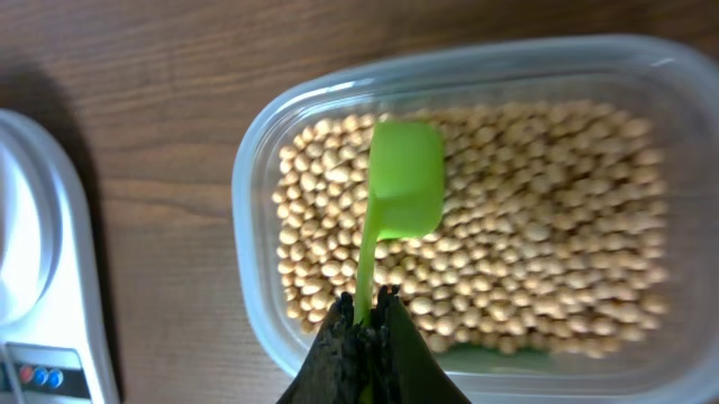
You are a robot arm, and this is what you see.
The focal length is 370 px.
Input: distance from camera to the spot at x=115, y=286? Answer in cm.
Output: 25.0
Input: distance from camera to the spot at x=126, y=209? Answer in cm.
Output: 24.1
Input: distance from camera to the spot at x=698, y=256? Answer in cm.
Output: 11.0
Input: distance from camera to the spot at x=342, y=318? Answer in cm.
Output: 8.6
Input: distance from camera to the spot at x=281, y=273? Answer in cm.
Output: 14.6
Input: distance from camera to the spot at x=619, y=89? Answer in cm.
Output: 11.4
